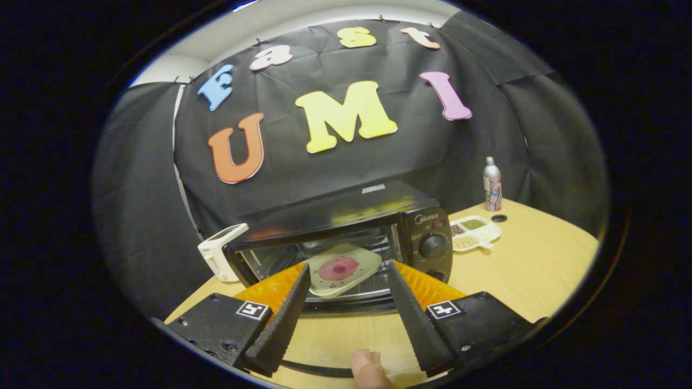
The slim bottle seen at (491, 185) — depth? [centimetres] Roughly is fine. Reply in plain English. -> Roughly 45cm.
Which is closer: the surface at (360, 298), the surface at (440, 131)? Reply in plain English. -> The surface at (360, 298) is nearer.
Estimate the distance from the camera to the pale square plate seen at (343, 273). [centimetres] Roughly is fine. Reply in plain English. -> 32cm from the camera.
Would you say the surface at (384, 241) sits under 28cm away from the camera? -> no
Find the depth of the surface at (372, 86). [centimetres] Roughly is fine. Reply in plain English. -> Maybe 62cm.
